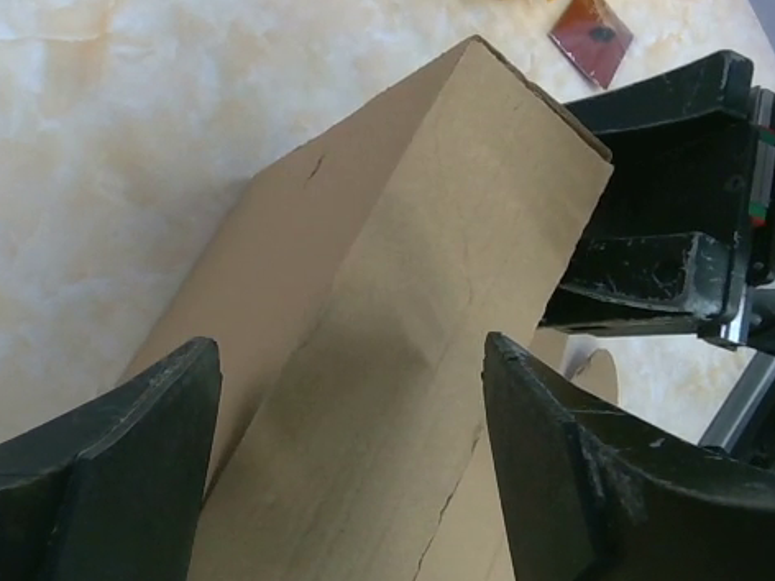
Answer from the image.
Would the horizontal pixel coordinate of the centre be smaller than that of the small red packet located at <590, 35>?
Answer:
yes
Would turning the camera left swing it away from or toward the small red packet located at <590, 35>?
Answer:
away from
